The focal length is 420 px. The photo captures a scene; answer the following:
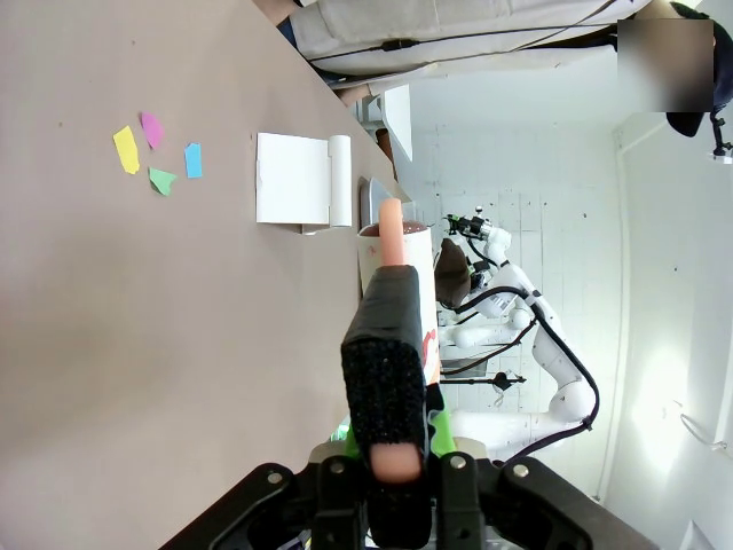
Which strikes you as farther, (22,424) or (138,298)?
(138,298)

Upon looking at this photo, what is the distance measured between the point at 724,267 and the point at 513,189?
7.773ft

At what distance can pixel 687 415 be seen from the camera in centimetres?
236.0

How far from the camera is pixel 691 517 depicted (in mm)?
1978

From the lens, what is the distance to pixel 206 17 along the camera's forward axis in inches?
12.74

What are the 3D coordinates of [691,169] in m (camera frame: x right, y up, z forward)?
(2.494, 0.860, 2.422)

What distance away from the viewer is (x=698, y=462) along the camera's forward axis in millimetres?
2087

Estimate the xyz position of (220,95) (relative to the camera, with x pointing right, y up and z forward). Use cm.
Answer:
(-14.3, 18.2, 36.5)

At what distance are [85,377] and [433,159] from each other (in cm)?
437.7

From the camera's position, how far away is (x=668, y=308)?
284.2 cm

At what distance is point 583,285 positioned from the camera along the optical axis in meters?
3.89

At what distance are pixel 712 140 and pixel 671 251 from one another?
1.04m

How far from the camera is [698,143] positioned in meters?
2.27

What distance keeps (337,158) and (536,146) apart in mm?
4168

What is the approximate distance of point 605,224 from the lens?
3.81 metres

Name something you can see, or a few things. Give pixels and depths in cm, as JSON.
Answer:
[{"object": "lint roller", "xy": [340, 181], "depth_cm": 47.1}, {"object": "scraps", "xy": [151, 131], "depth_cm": 27.5}, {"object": "table", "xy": [139, 345], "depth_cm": 26.8}]

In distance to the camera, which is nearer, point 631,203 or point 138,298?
point 138,298

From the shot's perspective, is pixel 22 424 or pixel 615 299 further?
pixel 615 299
